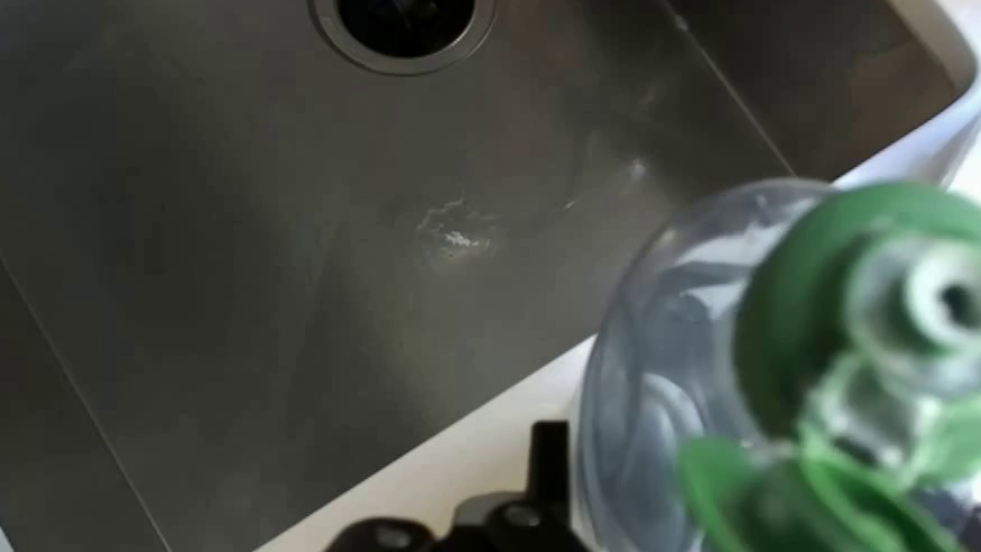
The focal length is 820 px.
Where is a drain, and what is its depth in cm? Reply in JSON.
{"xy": [405, 25], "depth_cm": 52.3}
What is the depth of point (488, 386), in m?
0.475
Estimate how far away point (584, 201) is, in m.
0.503
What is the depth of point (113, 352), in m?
0.459
